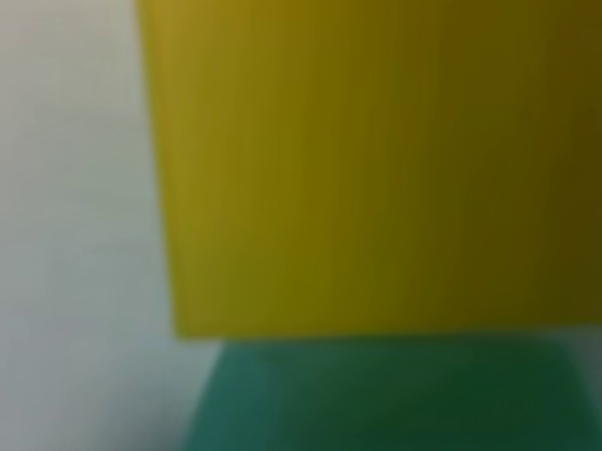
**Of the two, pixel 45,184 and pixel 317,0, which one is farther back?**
pixel 45,184

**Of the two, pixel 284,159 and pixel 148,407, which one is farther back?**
pixel 148,407

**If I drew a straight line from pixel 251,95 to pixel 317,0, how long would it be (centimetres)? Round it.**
1 centimetre

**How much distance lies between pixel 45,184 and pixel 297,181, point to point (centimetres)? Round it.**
4 centimetres

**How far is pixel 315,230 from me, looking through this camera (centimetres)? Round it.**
8 centimetres

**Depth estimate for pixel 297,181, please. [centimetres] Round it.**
8 centimetres

